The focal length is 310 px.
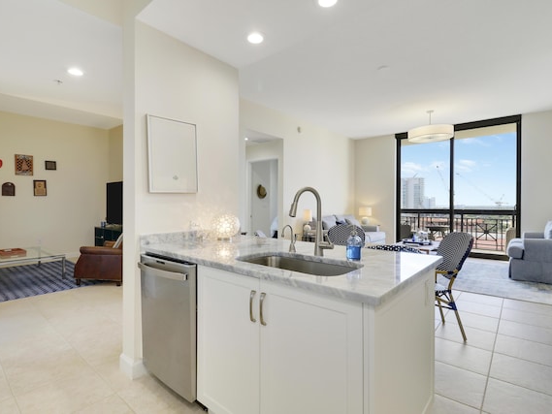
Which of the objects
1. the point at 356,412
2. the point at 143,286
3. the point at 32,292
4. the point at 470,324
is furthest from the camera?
the point at 32,292

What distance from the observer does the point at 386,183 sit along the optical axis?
7.71m

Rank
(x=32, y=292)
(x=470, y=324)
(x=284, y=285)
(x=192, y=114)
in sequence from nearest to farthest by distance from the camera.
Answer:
(x=284, y=285), (x=192, y=114), (x=470, y=324), (x=32, y=292)

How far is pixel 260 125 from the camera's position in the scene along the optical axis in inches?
210

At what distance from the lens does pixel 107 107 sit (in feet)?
16.6

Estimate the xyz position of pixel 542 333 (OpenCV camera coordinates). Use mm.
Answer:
(2459, 1164, 2905)

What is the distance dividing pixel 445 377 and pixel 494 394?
27cm

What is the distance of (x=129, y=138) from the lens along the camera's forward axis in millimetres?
2176

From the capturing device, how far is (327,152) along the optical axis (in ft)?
23.4

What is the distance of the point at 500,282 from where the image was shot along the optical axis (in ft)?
15.1

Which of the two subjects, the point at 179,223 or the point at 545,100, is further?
the point at 545,100

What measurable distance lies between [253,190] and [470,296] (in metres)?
5.05

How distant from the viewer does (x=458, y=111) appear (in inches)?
228

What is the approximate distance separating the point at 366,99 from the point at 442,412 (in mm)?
4350

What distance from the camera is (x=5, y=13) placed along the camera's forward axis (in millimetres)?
2247

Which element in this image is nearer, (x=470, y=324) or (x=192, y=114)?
(x=192, y=114)

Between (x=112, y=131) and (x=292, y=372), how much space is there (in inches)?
267

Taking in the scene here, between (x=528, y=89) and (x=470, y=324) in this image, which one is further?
(x=528, y=89)

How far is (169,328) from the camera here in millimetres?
1850

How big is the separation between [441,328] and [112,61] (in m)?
4.28

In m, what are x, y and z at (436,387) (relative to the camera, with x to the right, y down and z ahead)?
(1.06, 1.20, 2.06)

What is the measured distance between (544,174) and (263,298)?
6.82 m

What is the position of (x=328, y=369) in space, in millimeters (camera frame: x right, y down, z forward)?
(201, 629, 1186)
